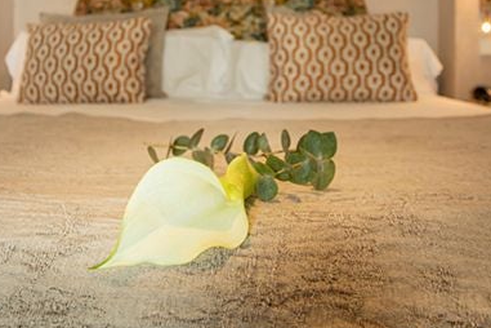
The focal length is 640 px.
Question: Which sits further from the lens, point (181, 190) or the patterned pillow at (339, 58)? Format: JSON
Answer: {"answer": "patterned pillow at (339, 58)"}

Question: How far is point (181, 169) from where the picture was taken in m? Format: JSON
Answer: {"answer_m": 0.890}

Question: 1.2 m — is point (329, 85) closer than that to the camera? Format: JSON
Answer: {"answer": false}

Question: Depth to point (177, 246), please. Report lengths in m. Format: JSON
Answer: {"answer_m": 0.870}

